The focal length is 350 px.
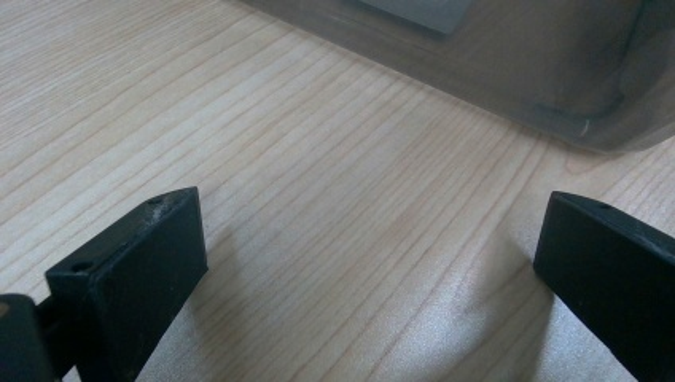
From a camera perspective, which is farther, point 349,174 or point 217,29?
point 217,29

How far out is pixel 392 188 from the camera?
107mm

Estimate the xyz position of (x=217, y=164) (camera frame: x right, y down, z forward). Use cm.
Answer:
(-3.8, -0.8, 11.0)

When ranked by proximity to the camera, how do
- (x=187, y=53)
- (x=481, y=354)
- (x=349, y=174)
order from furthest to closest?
(x=187, y=53) > (x=349, y=174) > (x=481, y=354)

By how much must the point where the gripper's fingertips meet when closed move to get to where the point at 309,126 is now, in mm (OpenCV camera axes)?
(-19, -29, 2)

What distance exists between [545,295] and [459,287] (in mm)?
23

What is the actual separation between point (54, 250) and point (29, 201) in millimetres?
20

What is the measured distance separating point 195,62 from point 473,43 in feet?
0.348

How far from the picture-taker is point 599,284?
6.9 cm

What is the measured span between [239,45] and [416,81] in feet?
0.224

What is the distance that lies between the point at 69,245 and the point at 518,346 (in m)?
0.126

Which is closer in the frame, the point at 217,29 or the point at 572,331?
the point at 572,331

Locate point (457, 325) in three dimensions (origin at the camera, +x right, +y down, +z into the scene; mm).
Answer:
(31, 35, 90)

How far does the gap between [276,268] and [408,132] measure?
0.061 m

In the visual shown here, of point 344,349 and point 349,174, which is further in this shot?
point 349,174

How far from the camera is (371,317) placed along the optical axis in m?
0.091

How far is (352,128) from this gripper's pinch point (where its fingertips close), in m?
0.029

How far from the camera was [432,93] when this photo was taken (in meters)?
0.123

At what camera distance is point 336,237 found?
0.327ft

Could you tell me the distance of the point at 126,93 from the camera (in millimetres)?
122

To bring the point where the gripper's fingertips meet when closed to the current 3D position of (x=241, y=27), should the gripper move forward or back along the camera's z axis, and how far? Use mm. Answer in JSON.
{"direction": "forward", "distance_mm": 22}

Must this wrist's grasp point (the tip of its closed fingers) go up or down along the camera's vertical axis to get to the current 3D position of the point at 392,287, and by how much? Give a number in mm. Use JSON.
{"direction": "down", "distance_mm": 19}

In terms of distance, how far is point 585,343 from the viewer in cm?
8.8

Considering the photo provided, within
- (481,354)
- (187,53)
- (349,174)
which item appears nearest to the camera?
(481,354)

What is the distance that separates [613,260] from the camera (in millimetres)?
66

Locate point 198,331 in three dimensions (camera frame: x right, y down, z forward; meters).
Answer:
(-0.036, 0.036, 0.089)

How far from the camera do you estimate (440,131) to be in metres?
0.116
